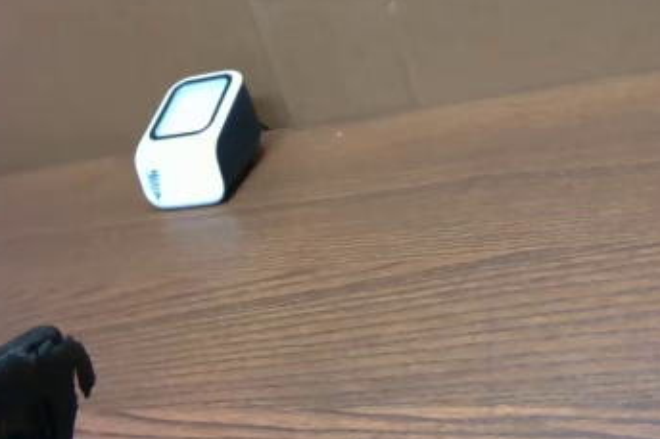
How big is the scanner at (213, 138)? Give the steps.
Actual span ~ 12.9 cm
Opposite edges: (134, 154), (264, 128)
Span in pixels = sqrt((264 - 134)**2 + (154 - 128)**2) = 133 px
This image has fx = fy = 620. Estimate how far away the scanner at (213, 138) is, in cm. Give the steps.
Distance from the camera = focal length * actual span / span in pixels = 620 * 12.9 / 133 = 60.1 cm
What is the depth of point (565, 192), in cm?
45.5
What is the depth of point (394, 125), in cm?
64.0
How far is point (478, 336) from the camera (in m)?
0.350
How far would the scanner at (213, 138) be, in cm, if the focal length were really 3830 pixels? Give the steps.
Distance from the camera = focal length * actual span / span in pixels = 3830 * 12.9 / 133 = 371.5 cm
